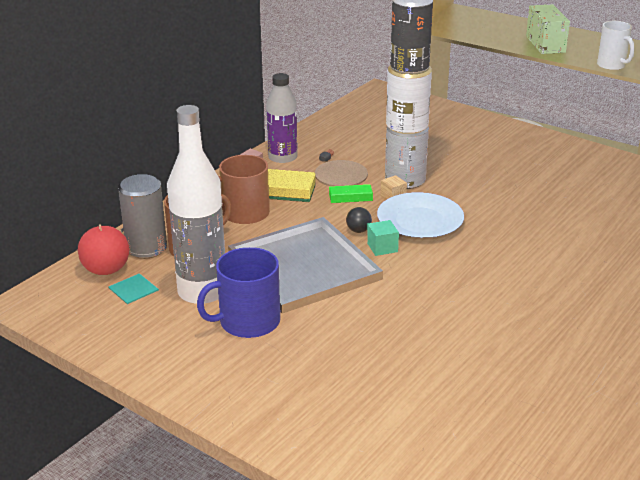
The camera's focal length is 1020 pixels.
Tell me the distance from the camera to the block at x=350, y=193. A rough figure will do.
About 1.8 m.

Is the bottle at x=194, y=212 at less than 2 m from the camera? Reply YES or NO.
YES.

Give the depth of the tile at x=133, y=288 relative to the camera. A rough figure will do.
About 1.6 m.

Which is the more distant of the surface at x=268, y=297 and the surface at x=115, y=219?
The surface at x=115, y=219.

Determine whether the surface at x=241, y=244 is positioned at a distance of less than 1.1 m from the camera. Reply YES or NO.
NO.

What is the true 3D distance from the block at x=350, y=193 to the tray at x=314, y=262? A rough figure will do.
About 0.2 m.

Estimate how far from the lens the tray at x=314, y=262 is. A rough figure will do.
About 1.6 m.

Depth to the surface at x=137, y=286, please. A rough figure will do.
About 1.6 m.

